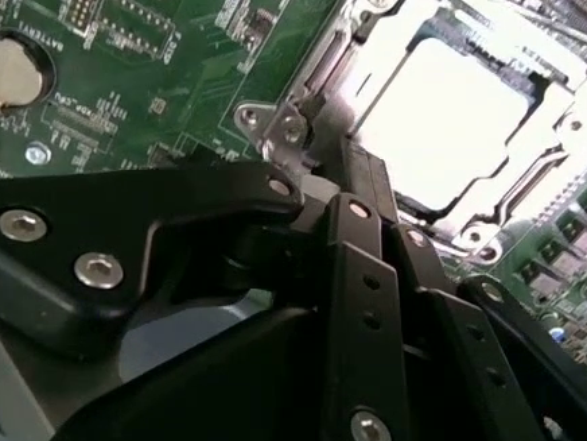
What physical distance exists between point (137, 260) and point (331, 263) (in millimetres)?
34

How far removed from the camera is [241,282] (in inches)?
4.42

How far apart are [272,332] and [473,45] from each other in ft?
0.337

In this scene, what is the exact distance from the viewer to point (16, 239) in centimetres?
7.4

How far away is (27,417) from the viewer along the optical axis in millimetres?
69

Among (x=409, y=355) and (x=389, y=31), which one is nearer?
(x=409, y=355)

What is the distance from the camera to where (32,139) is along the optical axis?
17.2cm

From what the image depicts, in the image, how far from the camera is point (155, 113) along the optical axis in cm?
16.5

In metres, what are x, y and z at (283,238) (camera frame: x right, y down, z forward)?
(-0.002, 0.004, 0.111)

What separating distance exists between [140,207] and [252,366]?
1.32 inches

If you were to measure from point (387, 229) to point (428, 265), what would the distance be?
0.046 feet

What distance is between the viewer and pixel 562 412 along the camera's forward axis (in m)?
0.097

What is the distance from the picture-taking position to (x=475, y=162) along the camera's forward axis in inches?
6.29

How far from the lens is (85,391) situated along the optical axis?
72mm

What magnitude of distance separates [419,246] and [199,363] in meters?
0.067

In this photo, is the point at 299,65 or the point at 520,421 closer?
the point at 520,421

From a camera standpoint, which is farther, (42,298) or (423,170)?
(423,170)

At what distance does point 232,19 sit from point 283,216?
0.224 ft

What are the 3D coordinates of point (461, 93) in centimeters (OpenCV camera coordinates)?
(4.7, -3.6, 14.8)

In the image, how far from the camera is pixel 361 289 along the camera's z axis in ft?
0.299

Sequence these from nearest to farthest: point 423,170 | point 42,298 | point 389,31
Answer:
point 42,298 < point 389,31 < point 423,170

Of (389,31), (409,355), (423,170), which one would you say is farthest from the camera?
(423,170)

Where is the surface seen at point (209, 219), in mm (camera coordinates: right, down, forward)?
(-15, 0, 99)
